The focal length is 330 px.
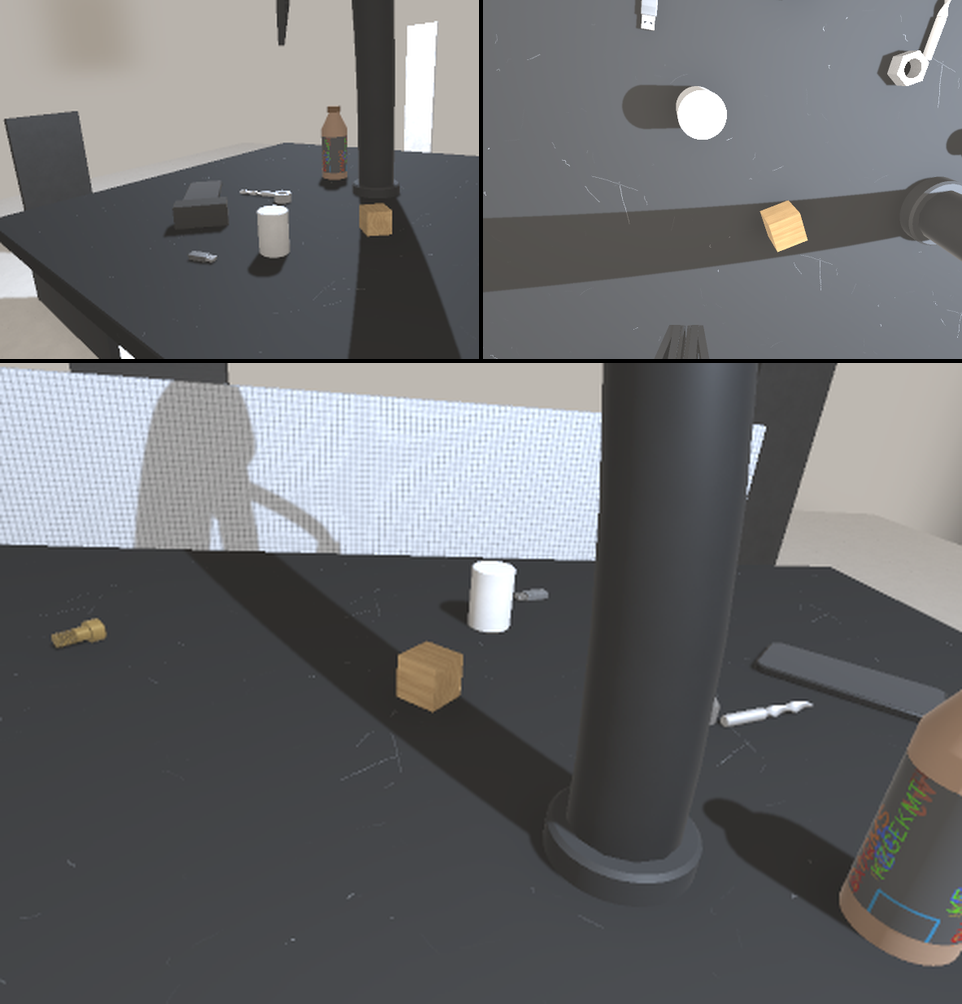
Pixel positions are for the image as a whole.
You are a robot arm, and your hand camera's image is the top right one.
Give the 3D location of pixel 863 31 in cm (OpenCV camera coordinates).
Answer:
(14.7, -15.6, 34.2)

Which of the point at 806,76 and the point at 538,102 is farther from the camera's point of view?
the point at 806,76

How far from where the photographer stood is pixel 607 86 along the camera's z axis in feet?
1.051

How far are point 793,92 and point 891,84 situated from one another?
11.5 cm

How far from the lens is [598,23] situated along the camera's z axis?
0.302 m

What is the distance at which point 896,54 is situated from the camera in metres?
0.356

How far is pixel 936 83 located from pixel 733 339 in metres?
0.409

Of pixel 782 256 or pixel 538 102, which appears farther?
pixel 782 256

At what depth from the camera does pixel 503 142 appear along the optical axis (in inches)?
12.66

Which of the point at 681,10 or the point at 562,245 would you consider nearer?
the point at 681,10

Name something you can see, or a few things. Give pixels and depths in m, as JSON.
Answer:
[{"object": "nut", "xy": [915, 70], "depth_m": 0.357}, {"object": "cylinder", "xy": [700, 113], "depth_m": 0.282}, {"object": "block", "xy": [784, 226], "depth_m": 0.361}, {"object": "plug", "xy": [648, 6], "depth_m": 0.297}]

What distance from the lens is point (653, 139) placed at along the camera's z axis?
344 mm

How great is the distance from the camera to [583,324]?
40.5 cm

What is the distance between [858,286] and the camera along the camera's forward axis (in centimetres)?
45.6

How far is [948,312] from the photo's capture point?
50.1 cm

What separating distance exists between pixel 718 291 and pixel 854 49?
0.327m

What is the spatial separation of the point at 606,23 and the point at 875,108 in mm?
299

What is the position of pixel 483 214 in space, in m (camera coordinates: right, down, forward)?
(-0.252, 0.037, 0.342)
